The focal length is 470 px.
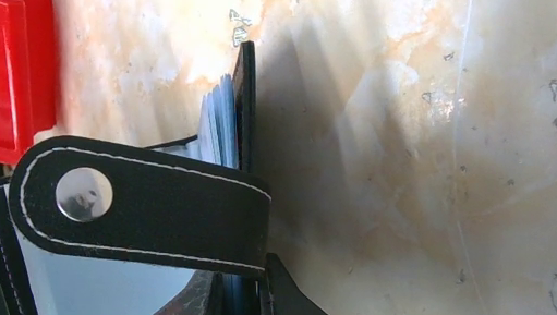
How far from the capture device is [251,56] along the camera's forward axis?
0.426 feet

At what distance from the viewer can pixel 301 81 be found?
142mm

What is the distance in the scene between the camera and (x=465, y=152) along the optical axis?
10.7 cm

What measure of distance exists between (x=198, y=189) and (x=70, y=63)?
238 millimetres

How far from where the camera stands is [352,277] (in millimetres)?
143

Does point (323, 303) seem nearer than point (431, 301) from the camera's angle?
No

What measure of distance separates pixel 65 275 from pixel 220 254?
0.084 metres

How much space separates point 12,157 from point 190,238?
276 millimetres

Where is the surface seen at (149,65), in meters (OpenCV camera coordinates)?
(-0.058, -0.041, 0.213)

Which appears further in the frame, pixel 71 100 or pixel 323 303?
pixel 71 100

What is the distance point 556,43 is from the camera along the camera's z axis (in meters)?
0.090

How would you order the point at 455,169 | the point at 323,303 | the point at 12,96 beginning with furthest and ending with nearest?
1. the point at 12,96
2. the point at 323,303
3. the point at 455,169

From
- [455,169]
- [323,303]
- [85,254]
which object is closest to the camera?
[85,254]

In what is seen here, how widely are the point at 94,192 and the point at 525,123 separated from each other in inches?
3.34

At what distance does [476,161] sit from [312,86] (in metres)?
0.052

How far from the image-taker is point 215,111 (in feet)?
0.432

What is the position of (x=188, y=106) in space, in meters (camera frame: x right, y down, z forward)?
(-0.037, -0.021, 0.195)

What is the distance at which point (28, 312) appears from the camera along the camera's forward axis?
0.171m

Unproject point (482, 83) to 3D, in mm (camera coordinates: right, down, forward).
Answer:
(43, -15, 101)

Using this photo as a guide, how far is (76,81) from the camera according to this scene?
0.955 ft

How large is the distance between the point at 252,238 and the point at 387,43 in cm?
5.7

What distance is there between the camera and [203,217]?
9.6 cm
